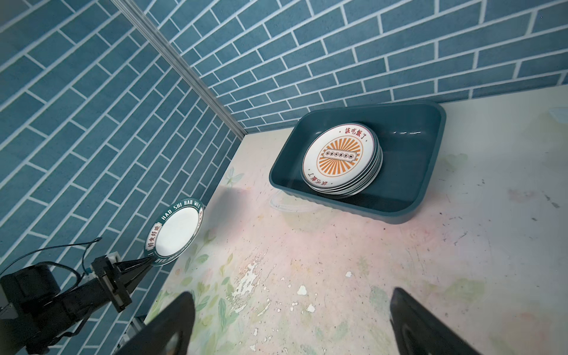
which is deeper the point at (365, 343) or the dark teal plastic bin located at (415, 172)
Probably the dark teal plastic bin located at (415, 172).
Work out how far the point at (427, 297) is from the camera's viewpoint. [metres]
That's 0.305 m.
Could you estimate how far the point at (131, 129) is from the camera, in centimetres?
60.8 cm.
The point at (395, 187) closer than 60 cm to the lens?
Yes
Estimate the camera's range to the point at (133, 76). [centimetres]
60.8 cm, roughly.
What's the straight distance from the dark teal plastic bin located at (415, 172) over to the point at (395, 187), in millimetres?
My estimate is 49 mm.
